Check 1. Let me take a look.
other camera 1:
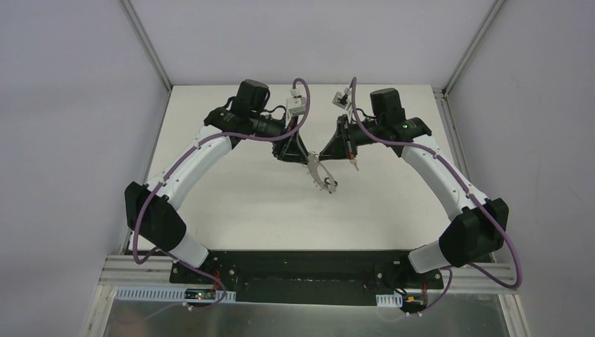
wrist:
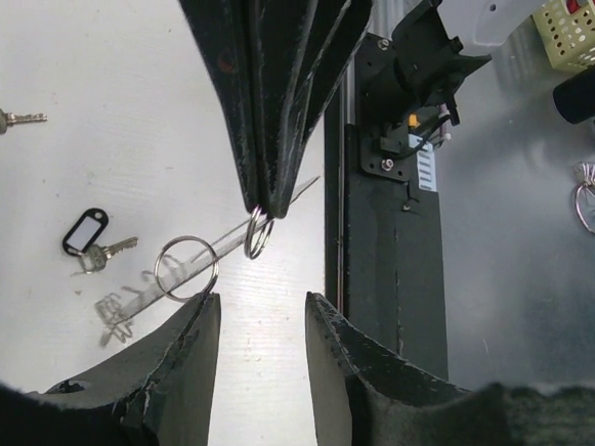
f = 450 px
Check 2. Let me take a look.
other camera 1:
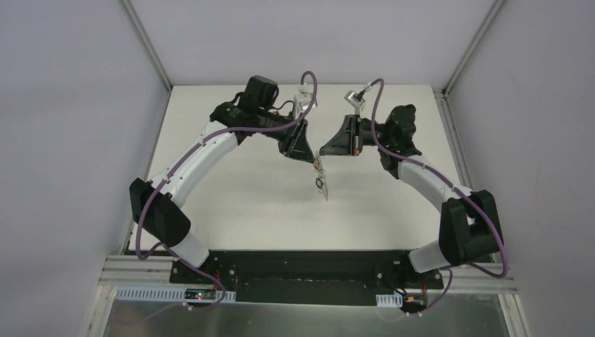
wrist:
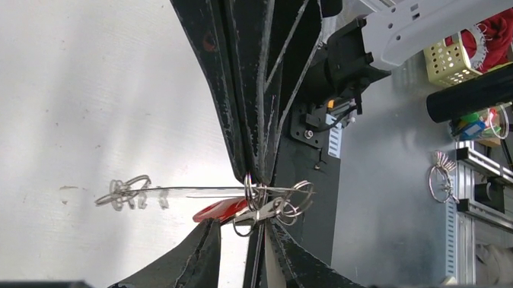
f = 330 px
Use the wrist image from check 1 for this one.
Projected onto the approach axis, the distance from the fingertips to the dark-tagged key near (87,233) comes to 17 centimeters.
